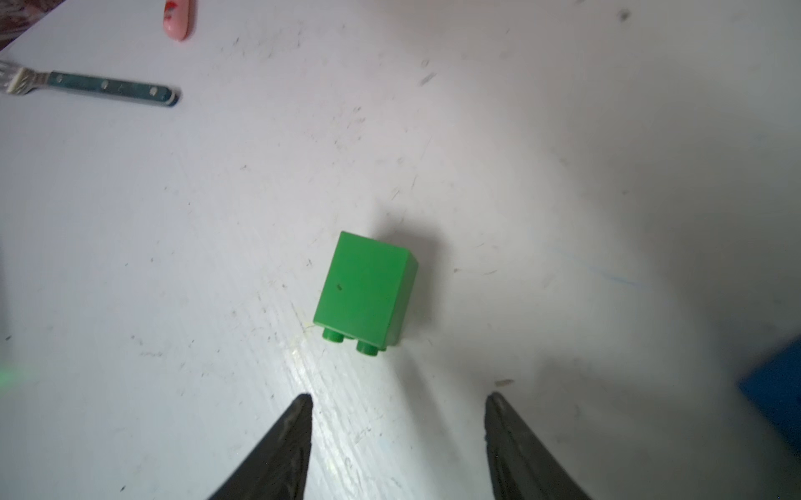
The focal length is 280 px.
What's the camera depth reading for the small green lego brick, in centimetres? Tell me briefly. About 11.4cm.
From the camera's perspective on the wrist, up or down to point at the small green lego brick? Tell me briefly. Up, in the image.
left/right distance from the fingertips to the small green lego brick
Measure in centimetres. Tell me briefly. 1.5cm to the left.
